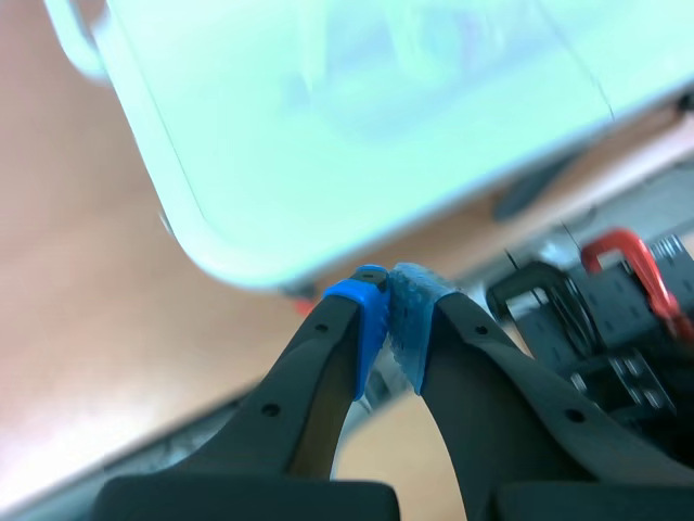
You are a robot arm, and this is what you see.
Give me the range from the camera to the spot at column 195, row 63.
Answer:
Approximately 11.5 inches.
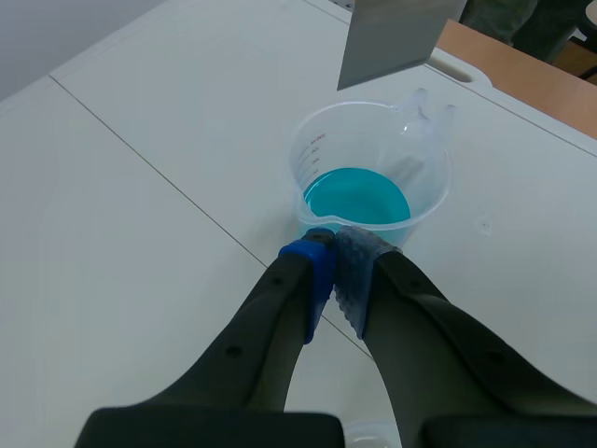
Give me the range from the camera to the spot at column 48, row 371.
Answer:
Approximately 10.0 inches.
